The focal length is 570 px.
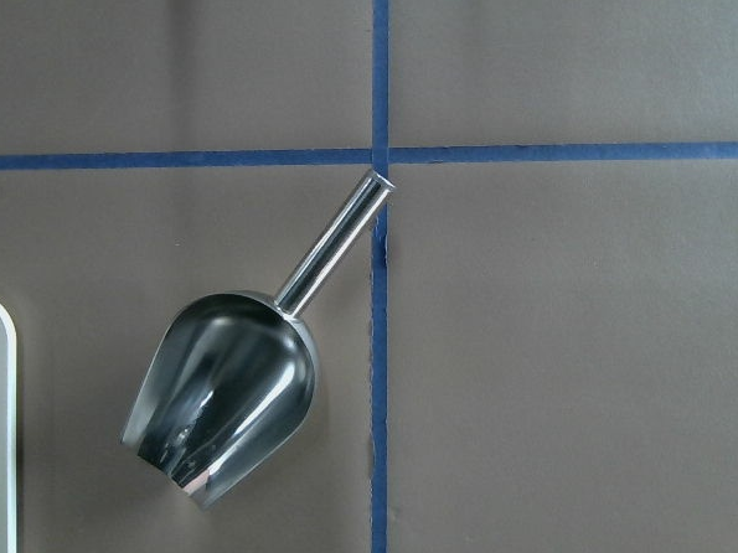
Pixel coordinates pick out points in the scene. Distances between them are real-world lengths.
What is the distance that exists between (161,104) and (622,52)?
296 mm

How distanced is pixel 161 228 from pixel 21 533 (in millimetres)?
231

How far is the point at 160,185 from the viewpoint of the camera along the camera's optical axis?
0.38 m

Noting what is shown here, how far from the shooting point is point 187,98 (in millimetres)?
377

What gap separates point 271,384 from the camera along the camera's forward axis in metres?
0.34

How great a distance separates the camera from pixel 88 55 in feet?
1.25

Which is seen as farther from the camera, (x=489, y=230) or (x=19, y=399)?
(x=19, y=399)

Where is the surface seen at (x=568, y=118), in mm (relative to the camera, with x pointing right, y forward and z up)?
(125, 359, 99)

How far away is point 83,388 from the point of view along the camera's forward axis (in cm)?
38.5

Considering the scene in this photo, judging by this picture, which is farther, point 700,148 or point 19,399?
point 19,399

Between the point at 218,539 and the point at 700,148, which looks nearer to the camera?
the point at 700,148

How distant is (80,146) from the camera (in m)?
0.38

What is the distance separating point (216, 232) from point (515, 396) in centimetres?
22.0

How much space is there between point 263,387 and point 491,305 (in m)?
0.15

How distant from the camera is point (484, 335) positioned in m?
0.36

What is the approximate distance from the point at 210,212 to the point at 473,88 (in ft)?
0.61

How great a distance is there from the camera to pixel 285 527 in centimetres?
37.5

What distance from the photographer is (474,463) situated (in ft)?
1.20

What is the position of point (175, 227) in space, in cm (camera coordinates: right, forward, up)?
(-12.8, 37.9, 3.2)

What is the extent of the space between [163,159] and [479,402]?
26.0 centimetres

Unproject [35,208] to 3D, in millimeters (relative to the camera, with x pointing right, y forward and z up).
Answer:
(-226, 386, 46)
